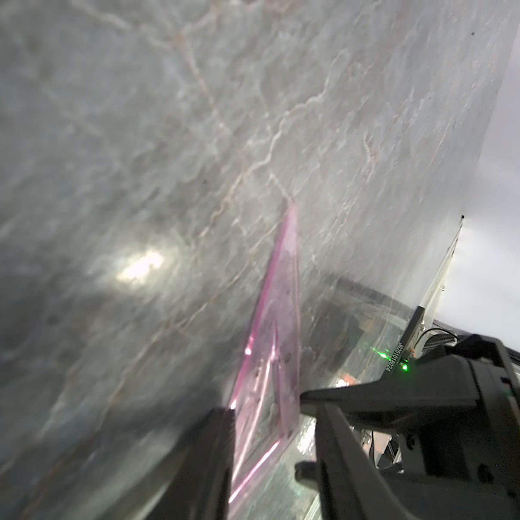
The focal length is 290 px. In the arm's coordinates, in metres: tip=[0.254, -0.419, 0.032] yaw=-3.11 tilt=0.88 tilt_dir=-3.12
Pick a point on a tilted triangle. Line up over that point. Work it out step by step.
Tilted triangle: pixel (278, 324)
Where the gripper would land: (240, 398)
Error right in the image ≈ 0.020 m
Error up in the image ≈ 0.018 m
Image right, in the arm's axes = (cos(yaw), sin(yaw)) = (cos(-3.11), sin(-3.11)) = (-1.000, -0.032)
Image up, in the arm's axes = (-sin(yaw), cos(yaw)) = (0.032, -1.000)
Move = error right × image right + error up × image up = 0.020 × (-1.000, -0.032) + 0.018 × (0.032, -1.000) = (-0.019, -0.019) m
Goal = tip + move = (0.254, -0.419) + (-0.019, -0.019) = (0.235, -0.438) m
Length of the move = √((-0.019)² + (-0.019)²) = 0.027 m
Already lined up (within 0.02 m)? 0.027 ≥ 0.02, so no
